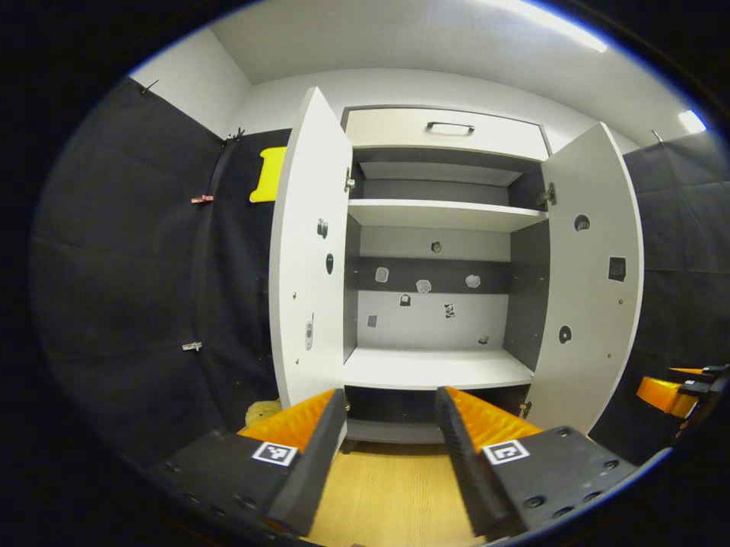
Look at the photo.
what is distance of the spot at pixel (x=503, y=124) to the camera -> 39.9 centimeters
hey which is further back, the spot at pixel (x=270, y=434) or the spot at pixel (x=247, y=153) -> the spot at pixel (x=247, y=153)
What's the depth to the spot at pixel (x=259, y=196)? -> 82.1 centimeters
